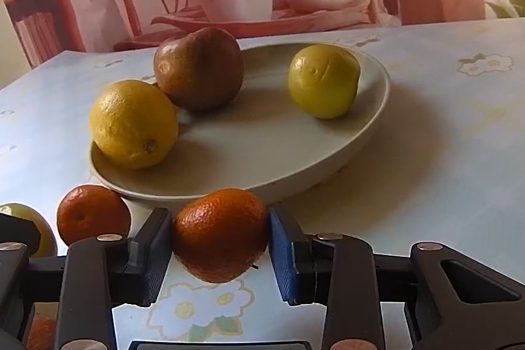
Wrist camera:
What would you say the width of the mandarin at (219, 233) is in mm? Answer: 30
